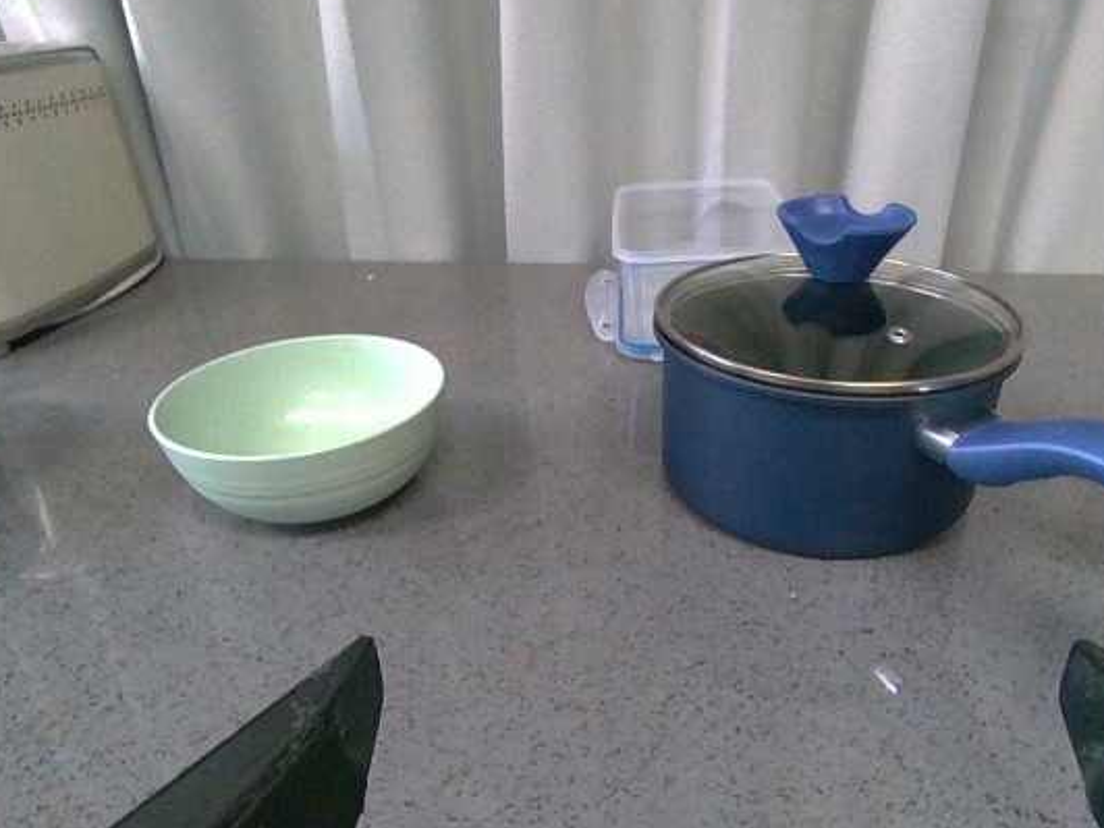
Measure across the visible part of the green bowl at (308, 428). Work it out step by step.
Actual size ≈ 12.5 cm
Opposite edges: (150, 428), (436, 428)
Size in pixels = 436 - 150 = 286 px
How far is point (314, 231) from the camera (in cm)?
78.3
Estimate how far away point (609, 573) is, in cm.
36.6
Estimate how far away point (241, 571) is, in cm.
36.9
